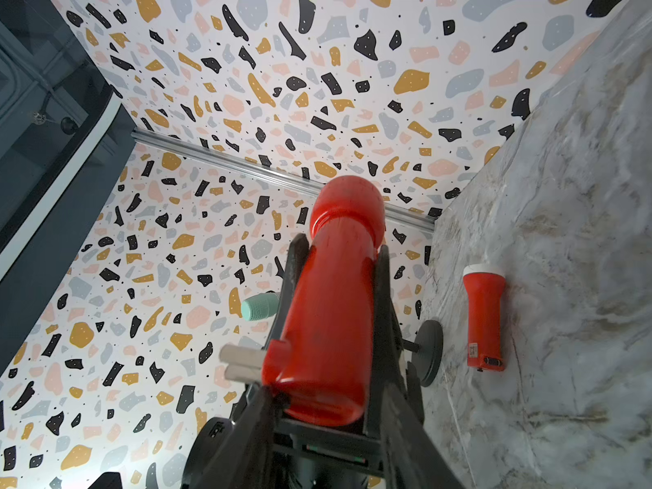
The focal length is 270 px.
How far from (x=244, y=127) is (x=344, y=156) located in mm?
266

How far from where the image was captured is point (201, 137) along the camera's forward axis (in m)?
0.80

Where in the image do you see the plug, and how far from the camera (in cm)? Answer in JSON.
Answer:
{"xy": [241, 361], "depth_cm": 10.3}

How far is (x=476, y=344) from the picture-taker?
322 mm

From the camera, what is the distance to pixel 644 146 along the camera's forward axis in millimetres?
218

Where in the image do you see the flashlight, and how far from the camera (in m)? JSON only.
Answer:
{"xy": [331, 296], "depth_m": 0.108}

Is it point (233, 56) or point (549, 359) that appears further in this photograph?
point (233, 56)

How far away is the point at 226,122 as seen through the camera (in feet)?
2.32

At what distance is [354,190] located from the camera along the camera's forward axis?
0.522 ft

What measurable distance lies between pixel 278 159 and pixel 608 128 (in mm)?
668

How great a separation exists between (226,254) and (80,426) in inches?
19.12

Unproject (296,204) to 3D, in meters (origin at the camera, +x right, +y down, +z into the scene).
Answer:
(-0.089, -0.113, 0.819)

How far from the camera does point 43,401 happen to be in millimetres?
657

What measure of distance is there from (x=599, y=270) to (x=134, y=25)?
81.1 centimetres

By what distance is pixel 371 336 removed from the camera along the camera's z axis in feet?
0.35

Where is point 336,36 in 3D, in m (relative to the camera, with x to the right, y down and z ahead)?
(0.018, -0.315, 0.441)

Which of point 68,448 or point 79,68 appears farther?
point 79,68

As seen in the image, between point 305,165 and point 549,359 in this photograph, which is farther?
point 305,165

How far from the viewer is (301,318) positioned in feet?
0.34
